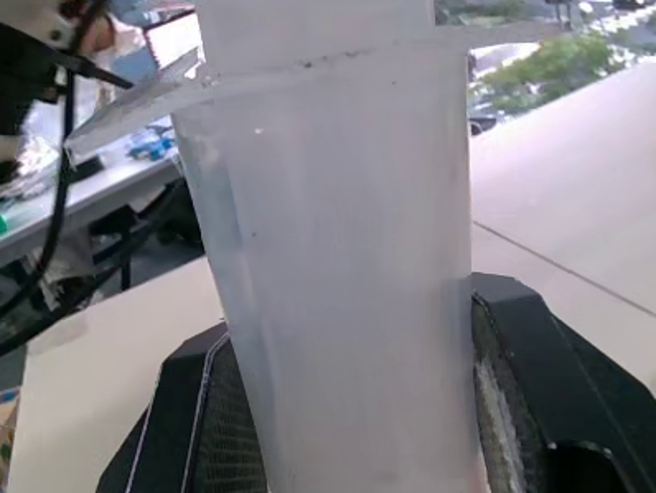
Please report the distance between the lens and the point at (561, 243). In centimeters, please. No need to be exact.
The camera is 47 cm from the point at (561, 243).
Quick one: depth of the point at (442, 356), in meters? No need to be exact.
I'd estimate 0.08 m.
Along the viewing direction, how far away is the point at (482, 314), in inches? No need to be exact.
It's 3 in away.
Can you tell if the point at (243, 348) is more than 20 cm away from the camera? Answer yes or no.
No.
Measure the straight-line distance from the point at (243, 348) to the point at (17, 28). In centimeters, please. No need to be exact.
About 19 cm.
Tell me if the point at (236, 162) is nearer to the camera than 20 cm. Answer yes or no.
Yes.
